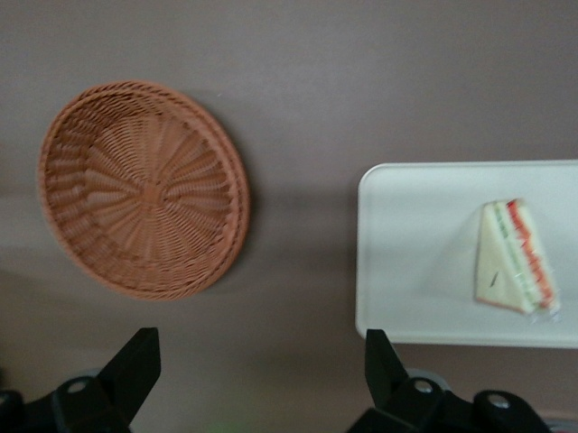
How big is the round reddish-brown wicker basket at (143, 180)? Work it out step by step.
Actual span: about 28.7 cm
Opposite edges: (80, 95), (207, 285)
Span in the image = sqrt((207 - 80)^2 + (285 - 95)^2) = 229 px
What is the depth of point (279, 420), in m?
0.595
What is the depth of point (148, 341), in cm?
13.6
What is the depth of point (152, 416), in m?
0.624
